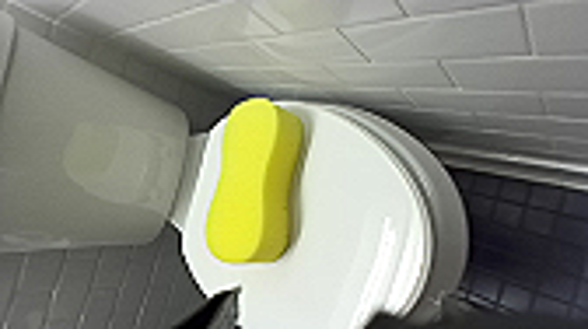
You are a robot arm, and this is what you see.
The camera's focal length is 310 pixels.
Compute the position of the sponge relative to the camera in millimeters. Axis convention: x forward, y right, z down.
Answer: [424, -44, 18]
Where in 3D space is the closed lid, relative to the camera? Use the camera axes x forward, y right, z down and give the answer in millimeters.
Answer: [375, 81, 84]
Could you estimate the x, y, z coordinates of the tank relative to the camera? I'd like them in millimeters, and the axes are x forward, y right, z down.
Answer: [569, -367, -15]
